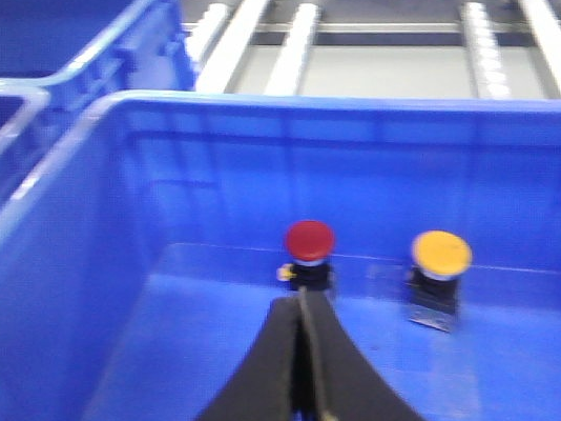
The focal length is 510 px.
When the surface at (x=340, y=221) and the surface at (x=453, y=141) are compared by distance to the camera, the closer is the surface at (x=453, y=141).
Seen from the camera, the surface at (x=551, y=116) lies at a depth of 33 centimetres.
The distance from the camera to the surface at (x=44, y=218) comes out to 32 centimetres.
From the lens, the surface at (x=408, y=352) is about 38 centimetres away.
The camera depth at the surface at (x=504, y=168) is 36 centimetres.
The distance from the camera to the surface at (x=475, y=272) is 43 centimetres.
